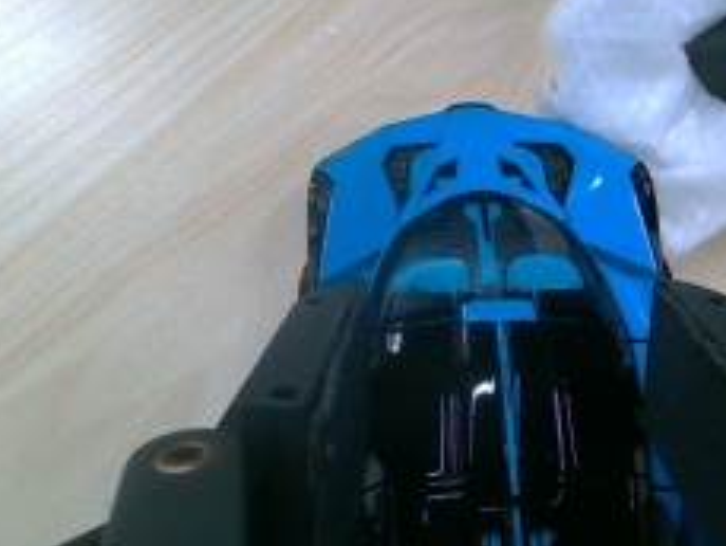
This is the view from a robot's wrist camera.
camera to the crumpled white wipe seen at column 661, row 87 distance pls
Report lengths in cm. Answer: Approx. 13.9 centimetres
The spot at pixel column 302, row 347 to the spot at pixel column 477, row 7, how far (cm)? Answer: Approx. 14.5 centimetres
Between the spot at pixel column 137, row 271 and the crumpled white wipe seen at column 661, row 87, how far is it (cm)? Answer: Approx. 11.8 centimetres
